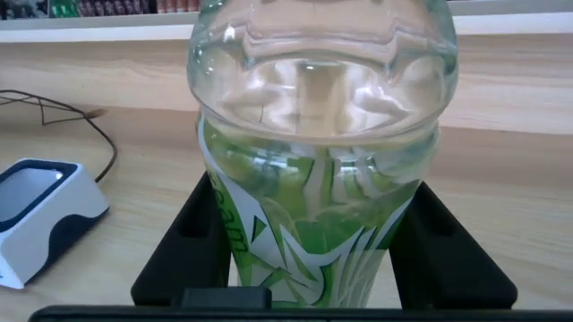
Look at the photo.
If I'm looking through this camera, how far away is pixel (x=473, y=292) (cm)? About 6.1 cm from the camera.
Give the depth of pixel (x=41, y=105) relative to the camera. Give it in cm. I'd estimate 64.7 cm.
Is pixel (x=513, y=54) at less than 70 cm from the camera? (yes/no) yes
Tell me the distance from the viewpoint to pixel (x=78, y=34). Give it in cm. It's roughly 43.3 cm from the lens.
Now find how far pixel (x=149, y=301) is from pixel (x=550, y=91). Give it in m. It's about 0.456 m.
